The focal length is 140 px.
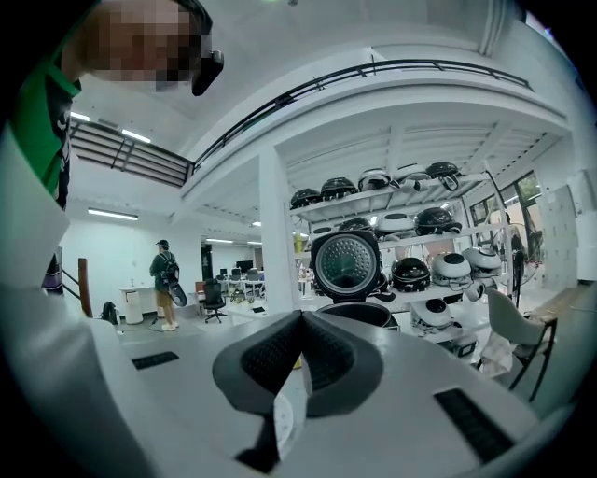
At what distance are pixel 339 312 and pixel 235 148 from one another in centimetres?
218.9

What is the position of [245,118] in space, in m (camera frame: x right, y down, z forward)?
(-1.050, -2.362, 2.011)

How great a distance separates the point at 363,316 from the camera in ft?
1.445

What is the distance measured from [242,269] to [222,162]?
5.179 m

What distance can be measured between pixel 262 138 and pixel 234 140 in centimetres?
48.7

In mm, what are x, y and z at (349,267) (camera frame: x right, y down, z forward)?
(189, 92, 543)

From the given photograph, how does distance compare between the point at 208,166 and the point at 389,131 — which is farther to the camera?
the point at 208,166

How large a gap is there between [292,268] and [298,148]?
135.9cm

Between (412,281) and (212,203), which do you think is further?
(212,203)

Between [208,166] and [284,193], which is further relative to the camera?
[208,166]

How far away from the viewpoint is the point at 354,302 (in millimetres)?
482

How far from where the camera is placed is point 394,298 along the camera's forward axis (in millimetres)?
869

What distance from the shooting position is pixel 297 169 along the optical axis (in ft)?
7.438

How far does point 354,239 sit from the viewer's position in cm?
52.6

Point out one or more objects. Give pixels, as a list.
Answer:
- person [162, 286]

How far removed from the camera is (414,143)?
61.69 inches

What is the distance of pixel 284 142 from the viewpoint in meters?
1.341

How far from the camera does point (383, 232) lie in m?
1.047
